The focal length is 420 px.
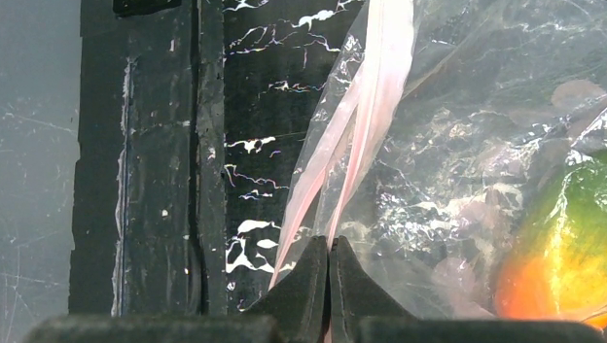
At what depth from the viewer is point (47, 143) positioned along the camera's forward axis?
418 mm

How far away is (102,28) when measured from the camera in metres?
0.420

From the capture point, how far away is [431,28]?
292 millimetres

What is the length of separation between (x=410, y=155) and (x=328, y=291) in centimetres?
20.4

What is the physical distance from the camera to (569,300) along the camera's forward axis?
0.197m

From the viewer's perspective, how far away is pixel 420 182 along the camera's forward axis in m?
0.280

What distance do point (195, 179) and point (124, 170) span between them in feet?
0.228

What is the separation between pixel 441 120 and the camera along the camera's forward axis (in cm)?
28.3

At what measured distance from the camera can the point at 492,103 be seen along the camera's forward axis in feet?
0.902

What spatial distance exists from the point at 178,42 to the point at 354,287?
0.349 meters

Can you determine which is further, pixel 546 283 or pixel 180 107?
pixel 180 107

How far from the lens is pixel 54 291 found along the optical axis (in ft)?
1.247

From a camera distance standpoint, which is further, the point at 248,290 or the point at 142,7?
the point at 142,7

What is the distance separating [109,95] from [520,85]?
346 millimetres

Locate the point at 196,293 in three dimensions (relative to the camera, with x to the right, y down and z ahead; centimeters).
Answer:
(-8.3, 9.7, 33.4)

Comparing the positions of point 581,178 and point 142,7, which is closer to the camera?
point 581,178

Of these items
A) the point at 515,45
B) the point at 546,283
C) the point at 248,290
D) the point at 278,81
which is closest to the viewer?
the point at 546,283

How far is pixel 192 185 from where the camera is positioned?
0.356 meters

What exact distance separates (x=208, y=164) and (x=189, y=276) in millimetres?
91

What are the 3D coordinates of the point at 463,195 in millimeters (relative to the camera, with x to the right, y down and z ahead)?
(105, 16, 268)

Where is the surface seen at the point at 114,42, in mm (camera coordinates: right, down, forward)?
(-176, -121, 412)

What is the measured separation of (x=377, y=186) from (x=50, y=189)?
0.308 metres

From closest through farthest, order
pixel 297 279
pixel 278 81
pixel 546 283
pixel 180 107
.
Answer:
1. pixel 297 279
2. pixel 546 283
3. pixel 278 81
4. pixel 180 107
